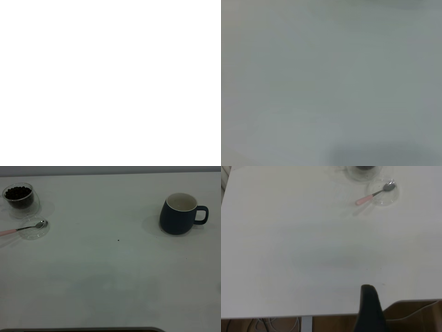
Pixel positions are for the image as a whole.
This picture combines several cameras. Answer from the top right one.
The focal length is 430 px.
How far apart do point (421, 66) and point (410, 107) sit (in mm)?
47

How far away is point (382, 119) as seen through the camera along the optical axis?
45.2 centimetres

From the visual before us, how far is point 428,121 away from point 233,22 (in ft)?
0.75

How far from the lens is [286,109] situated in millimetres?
449

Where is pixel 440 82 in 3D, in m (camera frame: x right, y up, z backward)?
(0.116, 0.001, -0.460)

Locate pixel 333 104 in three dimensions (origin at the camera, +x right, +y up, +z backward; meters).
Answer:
(0.002, -0.023, -0.452)

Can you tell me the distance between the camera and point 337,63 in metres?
0.46

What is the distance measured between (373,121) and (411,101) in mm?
46

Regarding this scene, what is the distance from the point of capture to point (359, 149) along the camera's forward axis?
446 mm

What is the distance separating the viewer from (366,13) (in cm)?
46.9

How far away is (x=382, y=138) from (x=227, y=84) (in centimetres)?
16.8

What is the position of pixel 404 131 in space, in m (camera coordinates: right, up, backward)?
(0.076, -0.051, -0.451)

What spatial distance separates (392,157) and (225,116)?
17.5 cm

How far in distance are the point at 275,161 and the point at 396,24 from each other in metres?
0.19

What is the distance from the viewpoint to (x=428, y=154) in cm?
44.8

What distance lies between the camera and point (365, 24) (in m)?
0.47

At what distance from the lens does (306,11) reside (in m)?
0.47

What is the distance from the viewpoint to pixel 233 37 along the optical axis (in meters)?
0.46
